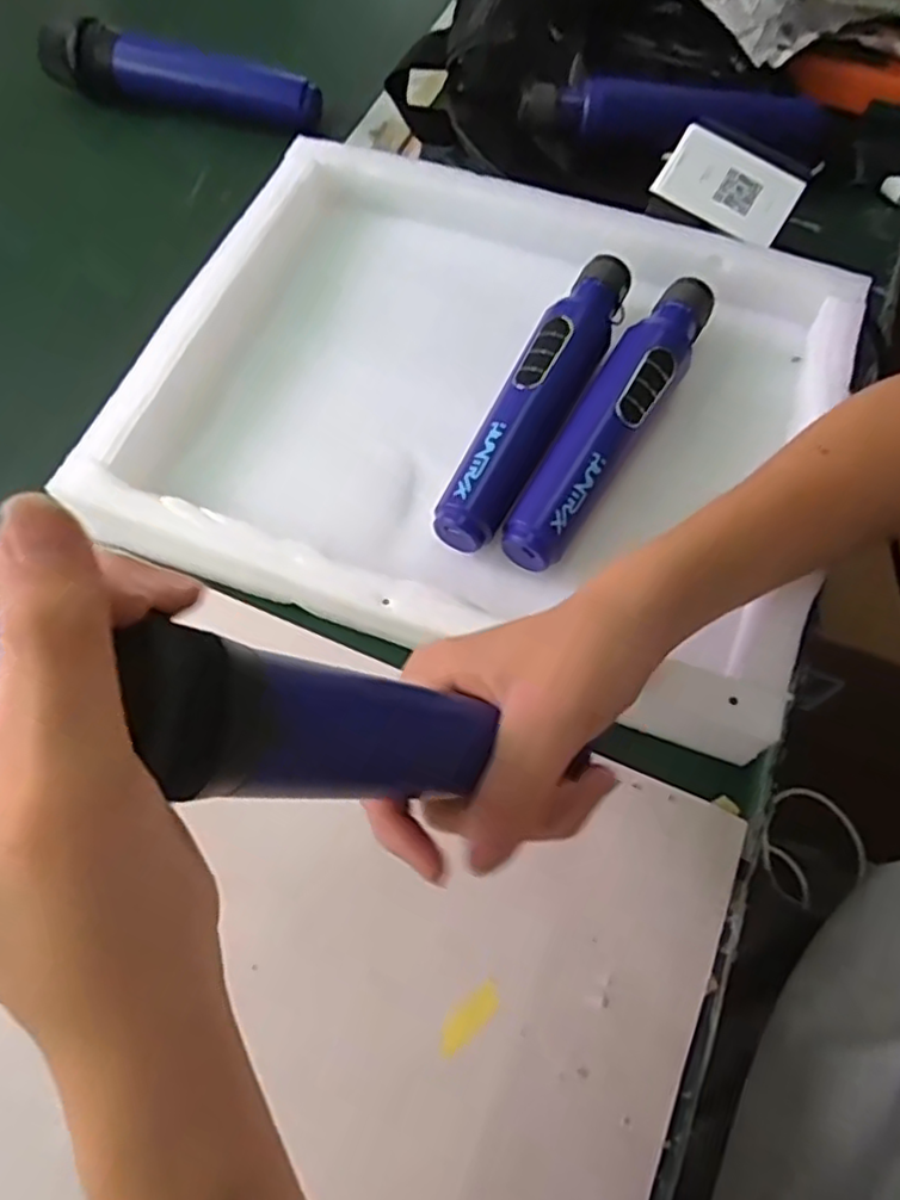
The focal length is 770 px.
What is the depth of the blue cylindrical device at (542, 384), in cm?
40.8
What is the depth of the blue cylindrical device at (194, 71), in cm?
55.2
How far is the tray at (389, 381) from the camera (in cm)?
42.0
